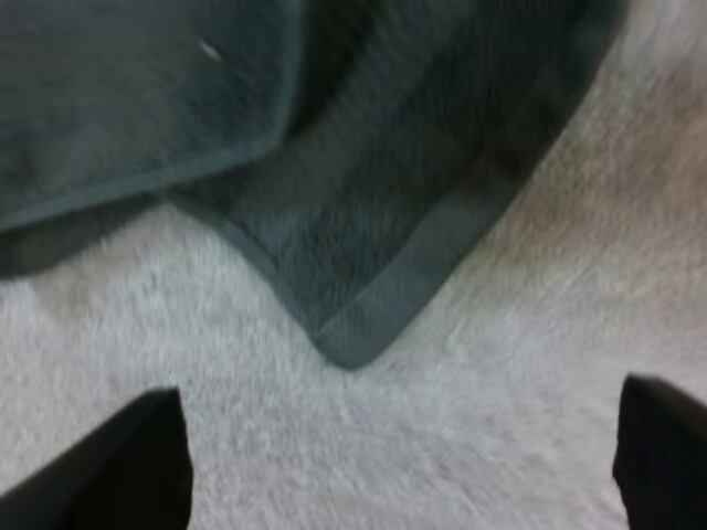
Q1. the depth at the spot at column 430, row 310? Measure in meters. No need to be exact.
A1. 0.20 m

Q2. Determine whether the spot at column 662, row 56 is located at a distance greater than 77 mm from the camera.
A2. yes

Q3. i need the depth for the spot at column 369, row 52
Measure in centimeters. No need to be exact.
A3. 19 cm

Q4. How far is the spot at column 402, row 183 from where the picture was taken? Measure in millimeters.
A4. 195 mm

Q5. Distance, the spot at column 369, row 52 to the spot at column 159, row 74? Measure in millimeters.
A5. 71 mm

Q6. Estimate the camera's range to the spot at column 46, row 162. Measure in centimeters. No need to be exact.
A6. 25 cm

